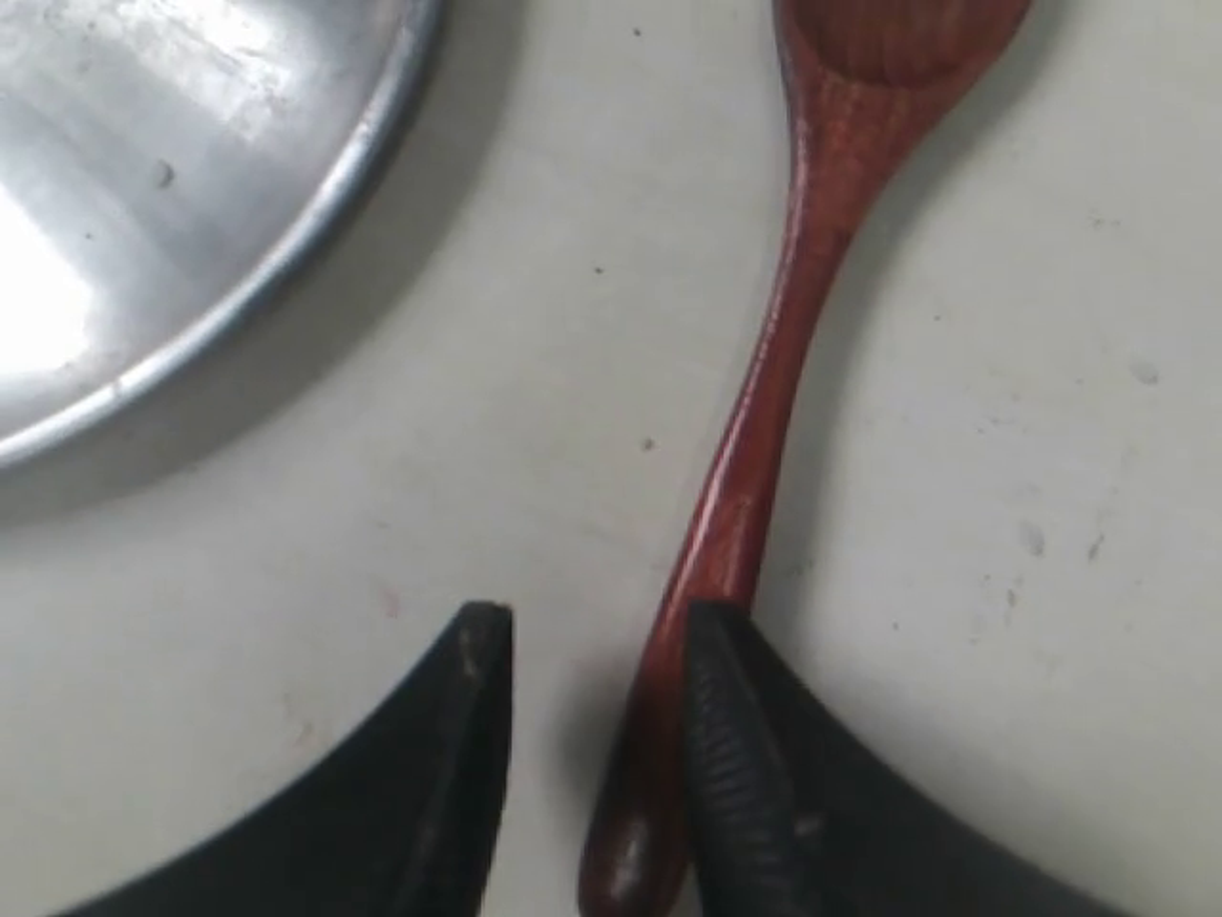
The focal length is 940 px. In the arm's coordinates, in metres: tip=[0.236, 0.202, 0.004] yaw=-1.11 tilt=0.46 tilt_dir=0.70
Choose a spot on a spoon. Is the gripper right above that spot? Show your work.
Spoon: at (781, 392)
Going straight down, the gripper lands at: (616, 649)
Error right in the picture ≈ 0.023 m
Error up in the picture ≈ 0.037 m
Picture right, in the arm's axes = (cos(yaw), sin(yaw)) = (cos(-1.11), sin(-1.11)) = (0.445, -0.896)
Picture up, in the arm's axes = (-sin(yaw), cos(yaw)) = (0.896, 0.445)
Move = error right × picture right + error up × picture up = 0.023 × (0.445, -0.896) + 0.037 × (0.896, 0.445) = (0.043, -0.004) m
Goal = tip + move = (0.236, 0.202) + (0.043, -0.004) = (0.279, 0.198) m
Length of the move = √(0.043² + (-0.004)²) = 0.043 m
Lined up (within 0.02 m)? 0.043 ≥ 0.02, so no
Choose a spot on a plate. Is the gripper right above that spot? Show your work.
Plate: at (193, 230)
Going straight down, the gripper lands at: (616, 649)
Error right in the picture ≈ -0.062 m
Error up in the picture ≈ 0.060 m
Picture right, in the arm's axes = (cos(yaw), sin(yaw)) = (cos(-1.11), sin(-1.11)) = (0.445, -0.896)
Picture up, in the arm's axes = (-sin(yaw), cos(yaw)) = (0.896, 0.445)
Move = error right × picture right + error up × picture up = -0.062 × (0.445, -0.896) + 0.060 × (0.896, 0.445) = (0.026, 0.082) m
Goal = tip + move = (0.236, 0.202) + (0.026, 0.082) = (0.262, 0.284) m
Length of the move = √(0.026² + 0.082²) = 0.086 m
Lined up (within 0.02 m)? 0.086 ≥ 0.02, so no
